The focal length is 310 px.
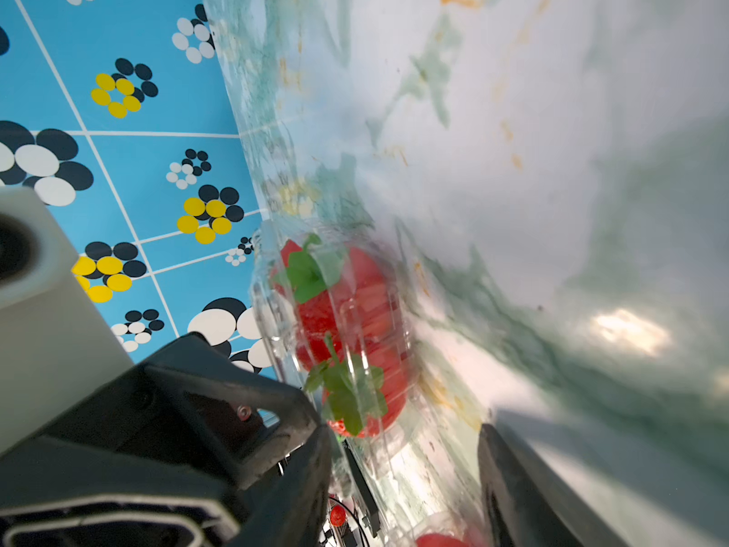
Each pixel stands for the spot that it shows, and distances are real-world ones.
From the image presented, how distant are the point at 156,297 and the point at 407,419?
0.555 m

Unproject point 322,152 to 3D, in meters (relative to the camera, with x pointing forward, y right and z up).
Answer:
(0.150, -0.019, 0.055)

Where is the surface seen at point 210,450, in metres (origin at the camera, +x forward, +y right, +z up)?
(0.143, -0.066, -0.073)

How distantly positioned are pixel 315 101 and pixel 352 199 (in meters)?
0.047

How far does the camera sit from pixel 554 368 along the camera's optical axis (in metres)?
0.063

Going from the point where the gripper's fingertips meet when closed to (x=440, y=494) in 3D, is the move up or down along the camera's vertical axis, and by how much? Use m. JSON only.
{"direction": "down", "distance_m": 0.046}

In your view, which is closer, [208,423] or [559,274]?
[559,274]

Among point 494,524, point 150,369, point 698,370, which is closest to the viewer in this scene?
point 698,370

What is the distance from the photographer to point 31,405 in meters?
0.120

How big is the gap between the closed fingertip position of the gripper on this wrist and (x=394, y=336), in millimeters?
35

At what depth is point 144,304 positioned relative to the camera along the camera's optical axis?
54.7 cm

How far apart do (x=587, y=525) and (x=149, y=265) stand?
1.983ft

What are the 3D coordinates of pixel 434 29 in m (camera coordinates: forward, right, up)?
(0.068, 0.016, 0.052)

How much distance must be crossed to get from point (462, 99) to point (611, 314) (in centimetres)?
5.1

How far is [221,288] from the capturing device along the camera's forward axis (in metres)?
0.596

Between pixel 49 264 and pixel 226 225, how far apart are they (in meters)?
0.450

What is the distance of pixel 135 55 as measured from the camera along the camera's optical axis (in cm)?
41.3

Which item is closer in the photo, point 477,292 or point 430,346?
point 477,292

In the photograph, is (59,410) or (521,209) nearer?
(521,209)

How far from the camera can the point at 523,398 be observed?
74 millimetres

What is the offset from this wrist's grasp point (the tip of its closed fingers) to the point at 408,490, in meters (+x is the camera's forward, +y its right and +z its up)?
(0.086, 0.016, -0.071)

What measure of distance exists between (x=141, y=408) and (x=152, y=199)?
17.41 inches

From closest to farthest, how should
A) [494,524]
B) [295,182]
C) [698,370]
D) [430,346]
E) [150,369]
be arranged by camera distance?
[698,370] < [494,524] < [430,346] < [150,369] < [295,182]

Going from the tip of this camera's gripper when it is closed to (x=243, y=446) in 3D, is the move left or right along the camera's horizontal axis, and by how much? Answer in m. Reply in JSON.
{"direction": "left", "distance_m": 0.062}

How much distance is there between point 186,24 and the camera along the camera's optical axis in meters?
0.418

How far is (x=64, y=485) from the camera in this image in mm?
86

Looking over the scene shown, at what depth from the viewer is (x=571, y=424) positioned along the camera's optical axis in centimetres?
6.3
